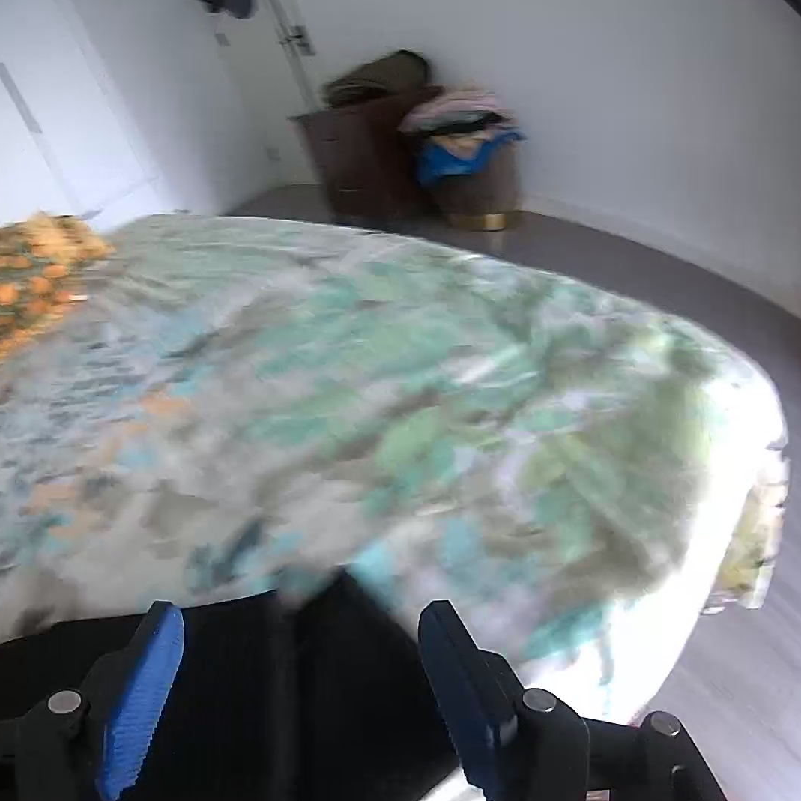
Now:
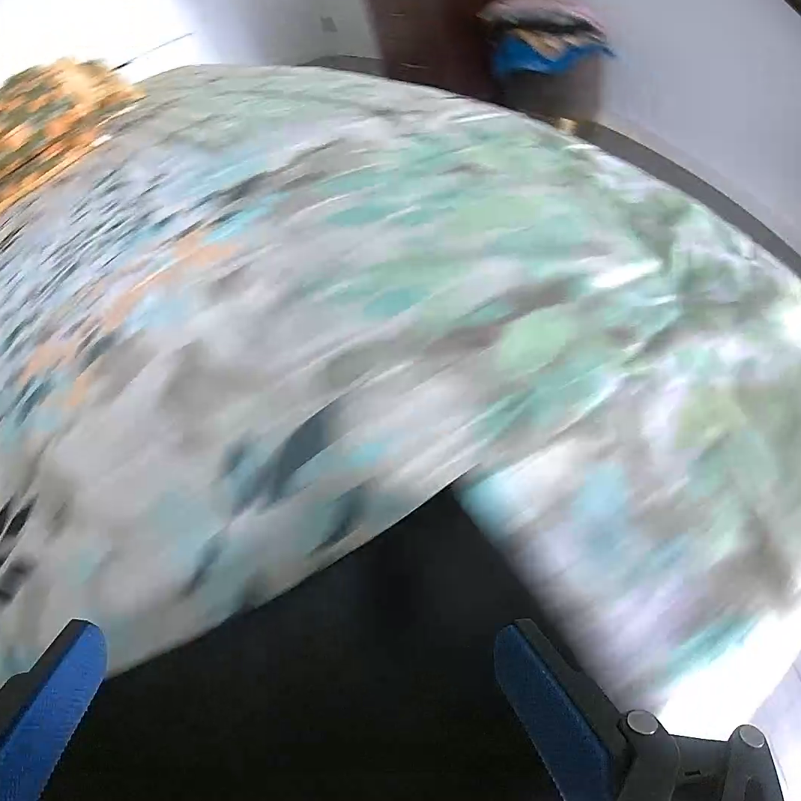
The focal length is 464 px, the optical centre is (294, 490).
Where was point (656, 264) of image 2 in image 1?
[516, 348]
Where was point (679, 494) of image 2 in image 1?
[527, 523]
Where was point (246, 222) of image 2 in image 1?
[199, 379]
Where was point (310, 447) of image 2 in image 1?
[249, 544]
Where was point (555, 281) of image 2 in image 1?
[426, 388]
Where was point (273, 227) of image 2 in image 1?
[219, 380]
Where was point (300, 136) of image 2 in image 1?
[239, 294]
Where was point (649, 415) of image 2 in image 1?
[500, 472]
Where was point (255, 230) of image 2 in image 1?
[206, 384]
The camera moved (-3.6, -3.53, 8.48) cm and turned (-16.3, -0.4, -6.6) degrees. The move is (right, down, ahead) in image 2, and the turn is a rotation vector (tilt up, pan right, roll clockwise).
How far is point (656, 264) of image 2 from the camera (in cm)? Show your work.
Match in image 1: (516, 348)
Lens distortion: too large to triangulate
Depth by eye: about 20.3 cm
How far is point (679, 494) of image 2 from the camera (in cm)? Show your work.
Match in image 1: (527, 523)
Lens distortion: too large to triangulate
Depth by eye: about 15.2 cm
